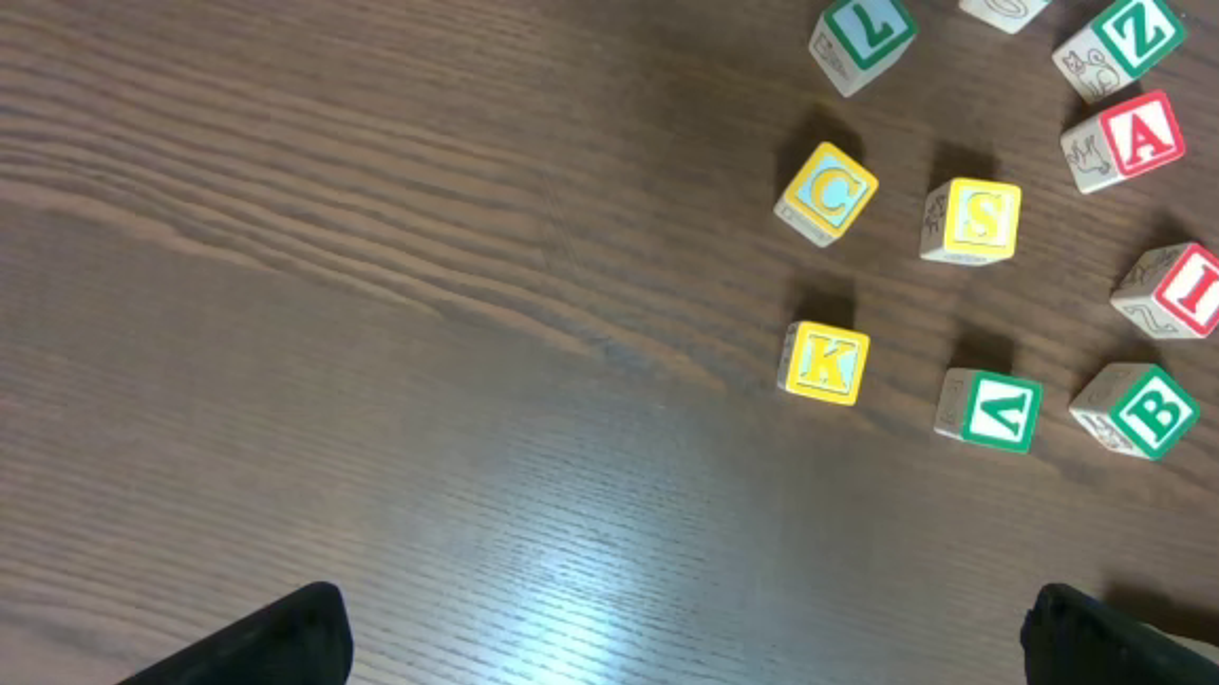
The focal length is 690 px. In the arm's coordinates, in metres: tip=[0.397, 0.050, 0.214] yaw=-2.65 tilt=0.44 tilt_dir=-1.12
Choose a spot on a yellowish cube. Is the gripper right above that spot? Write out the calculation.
Yellowish cube: at (824, 358)
Spot straight below the gripper: (669, 445)
Error right in the image ≈ 0.063 m
Error up in the image ≈ 0.040 m
Image right, in the arm's axes = (cos(yaw), sin(yaw)) = (cos(-2.65), sin(-2.65)) = (-0.882, -0.472)
Image up, in the arm's axes = (-sin(yaw), cos(yaw)) = (0.472, -0.882)
Move = error right × image right + error up × image up = 0.063 × (-0.882, -0.472) + 0.040 × (0.472, -0.882) = (-0.037, -0.065) m
Goal = tip + move = (0.397, 0.050) + (-0.037, -0.065) = (0.360, -0.015) m
Length of the move = √((-0.037)² + (-0.065)²) = 0.075 m
Lined up (within 0.02 m)? 0.075 ≥ 0.02, so no
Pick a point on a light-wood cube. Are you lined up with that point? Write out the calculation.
Light-wood cube: at (968, 229)
Spot straight below the gripper: (669, 445)
Error right in the image ≈ 0.123 m
Error up in the image ≈ 0.094 m
Image right, in the arm's axes = (cos(yaw), sin(yaw)) = (cos(-2.65), sin(-2.65)) = (-0.882, -0.472)
Image up, in the arm's axes = (-sin(yaw), cos(yaw)) = (0.472, -0.882)
Move = error right × image right + error up × image up = 0.123 × (-0.882, -0.472) + 0.094 × (0.472, -0.882) = (-0.064, -0.141) m
Goal = tip + move = (0.397, 0.050) + (-0.064, -0.141) = (0.333, -0.091) m
Length of the move = √((-0.064)² + (-0.141)²) = 0.155 m
Lined up (within 0.02 m)? 0.155 ≥ 0.02, so no
